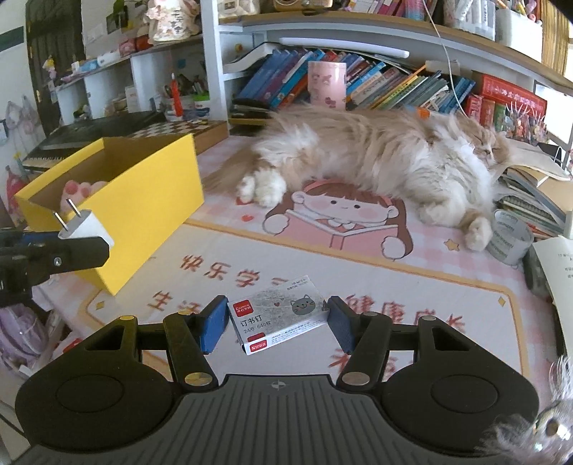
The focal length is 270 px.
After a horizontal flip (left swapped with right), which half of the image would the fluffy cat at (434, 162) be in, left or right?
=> left
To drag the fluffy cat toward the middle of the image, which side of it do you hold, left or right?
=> left
